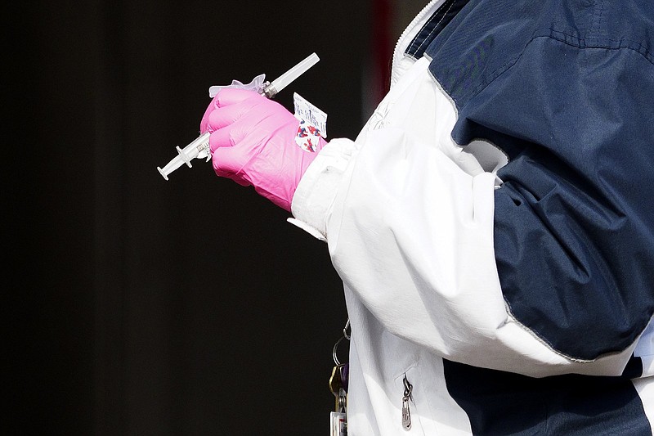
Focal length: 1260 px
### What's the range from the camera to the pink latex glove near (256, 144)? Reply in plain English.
Roughly 956 millimetres from the viewpoint.

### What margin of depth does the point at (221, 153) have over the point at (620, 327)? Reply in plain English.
I'd say 133 millimetres.

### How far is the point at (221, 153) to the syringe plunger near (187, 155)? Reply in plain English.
About 94 millimetres, straight-line.

